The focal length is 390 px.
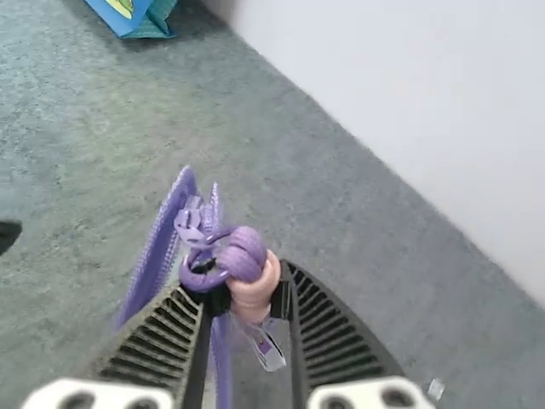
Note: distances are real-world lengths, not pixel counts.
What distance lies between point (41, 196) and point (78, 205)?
3.7 cm

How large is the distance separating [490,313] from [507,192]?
0.134m

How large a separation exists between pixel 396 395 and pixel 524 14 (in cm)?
39.5

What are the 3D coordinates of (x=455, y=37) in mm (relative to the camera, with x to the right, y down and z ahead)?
(189, -166, 392)

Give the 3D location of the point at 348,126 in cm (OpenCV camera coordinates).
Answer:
(11.3, -10.5, 54.0)

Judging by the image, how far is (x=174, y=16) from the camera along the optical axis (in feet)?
1.907

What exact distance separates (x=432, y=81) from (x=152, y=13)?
0.358 metres

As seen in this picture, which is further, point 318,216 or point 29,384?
point 318,216

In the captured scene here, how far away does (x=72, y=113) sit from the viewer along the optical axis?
1.464 ft

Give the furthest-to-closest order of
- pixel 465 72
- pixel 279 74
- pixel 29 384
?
1. pixel 279 74
2. pixel 465 72
3. pixel 29 384

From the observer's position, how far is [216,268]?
0.120m

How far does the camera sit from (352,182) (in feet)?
1.544

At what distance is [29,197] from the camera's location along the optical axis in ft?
1.254

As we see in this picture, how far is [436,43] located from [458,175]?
15.5 cm

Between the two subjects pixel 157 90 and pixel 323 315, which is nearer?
pixel 323 315

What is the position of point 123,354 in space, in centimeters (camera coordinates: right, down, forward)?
(-3.3, 3.5, 8.8)

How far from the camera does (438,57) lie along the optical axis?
41.1 centimetres

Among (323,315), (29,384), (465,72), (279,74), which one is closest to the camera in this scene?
(323,315)

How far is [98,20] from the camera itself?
1.789 ft

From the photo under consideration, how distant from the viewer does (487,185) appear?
1.459 ft

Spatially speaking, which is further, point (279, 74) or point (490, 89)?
point (279, 74)

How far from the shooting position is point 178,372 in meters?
0.086

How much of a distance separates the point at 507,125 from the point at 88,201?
17.16 inches
